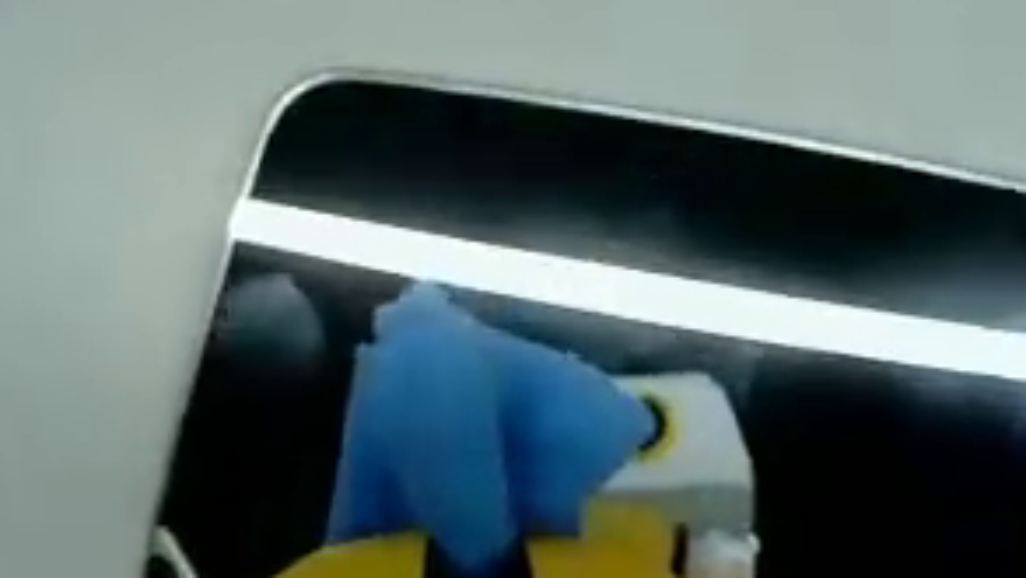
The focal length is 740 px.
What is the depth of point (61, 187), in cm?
19.4
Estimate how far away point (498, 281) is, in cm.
14.9
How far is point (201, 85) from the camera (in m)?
0.190
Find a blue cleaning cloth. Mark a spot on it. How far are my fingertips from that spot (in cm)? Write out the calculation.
Where the fingertips would meet: at (503, 504), depth ≈ 12.8 cm
Blue cleaning cloth: at (481, 432), depth ≈ 10.9 cm
Ahead = object depth - fingertip depth = 10.9 - 12.8 = -1.9 cm
Right of the fingertips ≈ -0.5 cm
Down from the fingertips ≈ -2.0 cm
Total distance = sqrt(ahead^2 + right^2 + down^2) = sqrt((-1.9)^2 + (-0.5)^2 + (-2.0)^2) = 2.8 cm
